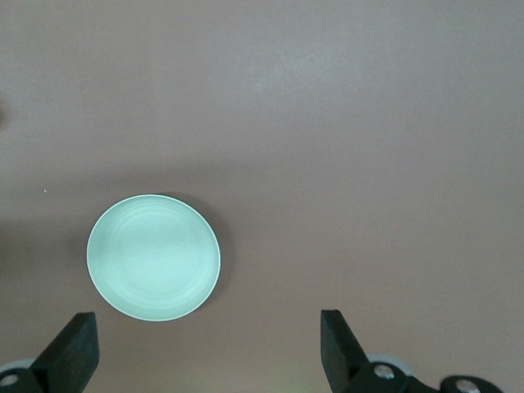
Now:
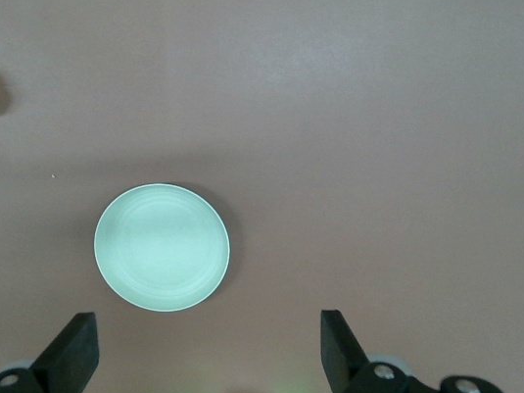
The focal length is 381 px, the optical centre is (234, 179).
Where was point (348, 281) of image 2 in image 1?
[339, 285]
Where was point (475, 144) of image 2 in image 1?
[458, 145]
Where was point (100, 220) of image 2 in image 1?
[92, 232]
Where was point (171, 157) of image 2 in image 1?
[160, 168]
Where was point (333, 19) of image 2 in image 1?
[313, 28]
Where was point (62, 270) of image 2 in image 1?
[56, 283]
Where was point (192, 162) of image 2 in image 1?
[181, 172]
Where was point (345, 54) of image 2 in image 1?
[326, 62]
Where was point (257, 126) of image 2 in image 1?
[243, 135]
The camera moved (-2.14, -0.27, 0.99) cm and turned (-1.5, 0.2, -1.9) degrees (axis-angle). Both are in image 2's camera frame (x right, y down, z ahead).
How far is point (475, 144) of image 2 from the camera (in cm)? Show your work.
Same point in image 1: (458, 145)
Lens distortion: small
With the camera's turn undone = (458, 145) rotated by (1.5, -0.2, 1.9) degrees = (458, 142)
Parallax in x = 458 - 475 = -17 px
Pixels from centre = 458 - 234 = 224 px
Depth = (focal length · move right - pixels from centre · move ahead) / parallax = (381 · (-2.14) - 224 · 0.99) / (-17) = (-815.34 - 221.76) / (-17) = -1037.1 / (-17) = 61.0 cm
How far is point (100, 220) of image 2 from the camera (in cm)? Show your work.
Same point in image 1: (92, 232)
Lens distortion: small
With the camera's turn undone = (92, 232) rotated by (1.5, -0.2, 1.9) degrees = (89, 217)
Parallax in x = 89 - 100 = -11 px
Pixels from centre = 89 - 234 = -145 px
Depth = (focal length · move right - pixels from centre · move ahead) / parallax = (381 · (-2.14) - (-145) · 0.99) / (-11) = (-815.34 - (-143.55)) / (-11) = -671.79 / (-11) = 61.1 cm
